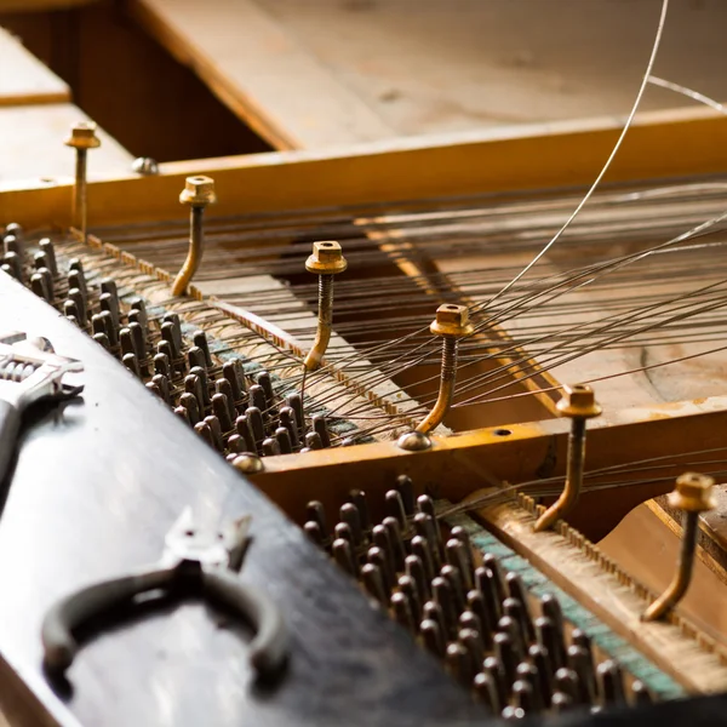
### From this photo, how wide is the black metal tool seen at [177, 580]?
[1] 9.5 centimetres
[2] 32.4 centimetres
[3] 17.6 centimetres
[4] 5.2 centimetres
1

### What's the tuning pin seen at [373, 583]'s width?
0.8 centimetres

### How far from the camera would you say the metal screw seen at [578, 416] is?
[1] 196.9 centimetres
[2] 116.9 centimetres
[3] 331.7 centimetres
2

